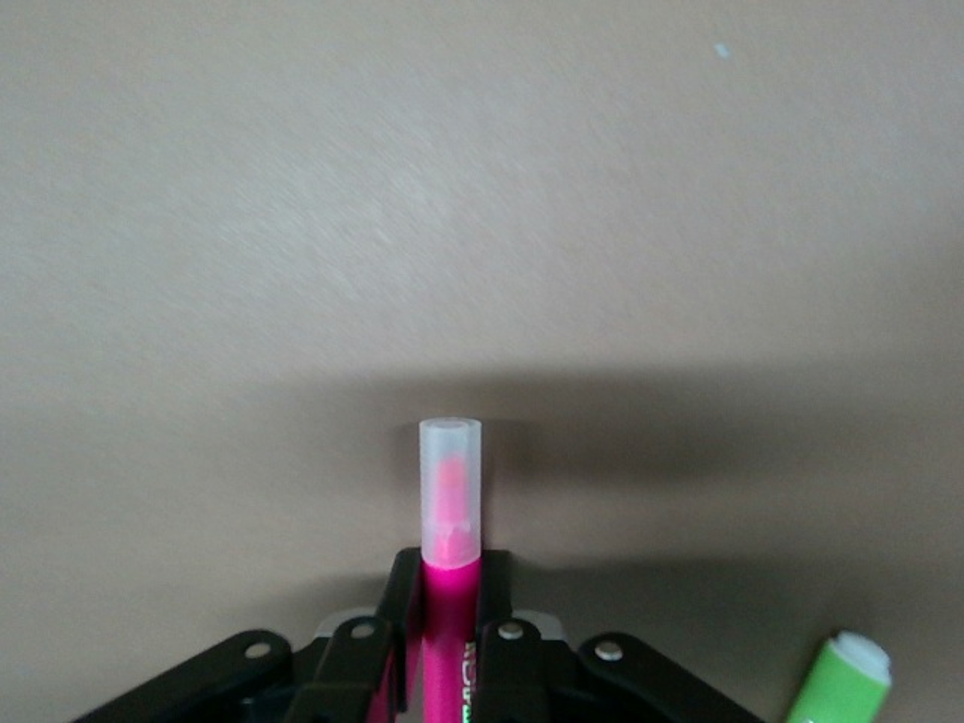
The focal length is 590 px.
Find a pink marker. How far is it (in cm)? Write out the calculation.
Pixel: (449, 440)
Edge pixels: (423, 571), (479, 570)
Size in pixels = sqrt((479 - 423)^2 + (571 - 570)^2) = 56 px
True size: about 1.4 cm
Distance from the camera = focal length * true size / size in pixels = 590 * 1.4 / 56 = 14.8 cm
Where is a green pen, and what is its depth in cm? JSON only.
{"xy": [845, 689], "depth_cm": 14.6}
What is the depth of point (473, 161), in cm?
14.5
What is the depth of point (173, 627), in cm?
15.9
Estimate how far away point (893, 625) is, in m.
0.154
